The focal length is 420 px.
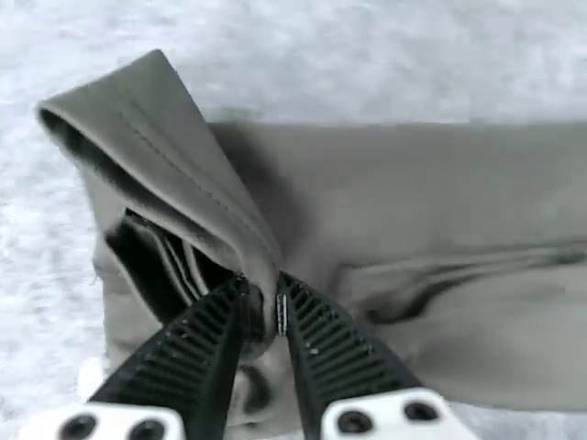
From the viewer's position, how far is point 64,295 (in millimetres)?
192

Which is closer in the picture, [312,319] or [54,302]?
[312,319]

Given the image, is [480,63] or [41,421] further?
[480,63]

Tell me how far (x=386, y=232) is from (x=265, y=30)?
0.326 feet

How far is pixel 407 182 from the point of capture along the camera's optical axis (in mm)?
173

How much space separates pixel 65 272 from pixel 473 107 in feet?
0.65

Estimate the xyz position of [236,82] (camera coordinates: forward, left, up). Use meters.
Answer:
(0.181, 0.020, 0.057)

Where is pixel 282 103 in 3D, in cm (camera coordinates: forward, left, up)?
(18.3, 0.0, 4.9)

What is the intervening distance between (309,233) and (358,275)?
27 mm

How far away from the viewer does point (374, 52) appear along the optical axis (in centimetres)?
18.2

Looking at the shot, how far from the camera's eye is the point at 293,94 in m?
0.18

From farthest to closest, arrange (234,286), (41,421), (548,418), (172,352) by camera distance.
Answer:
(548,418), (234,286), (172,352), (41,421)

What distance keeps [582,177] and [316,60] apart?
4.79 inches

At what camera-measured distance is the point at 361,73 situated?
0.18 m

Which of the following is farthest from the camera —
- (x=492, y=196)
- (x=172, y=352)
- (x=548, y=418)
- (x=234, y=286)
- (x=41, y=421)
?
(x=548, y=418)

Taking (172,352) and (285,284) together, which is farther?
(285,284)

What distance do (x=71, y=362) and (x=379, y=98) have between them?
0.19 m

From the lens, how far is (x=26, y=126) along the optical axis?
178 mm

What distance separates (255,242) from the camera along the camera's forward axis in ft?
0.41

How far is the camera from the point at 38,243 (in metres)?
0.19

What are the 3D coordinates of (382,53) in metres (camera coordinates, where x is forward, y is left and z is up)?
(0.182, -0.044, 0.070)

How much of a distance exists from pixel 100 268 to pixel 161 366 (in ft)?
0.37

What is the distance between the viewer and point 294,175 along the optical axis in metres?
0.17
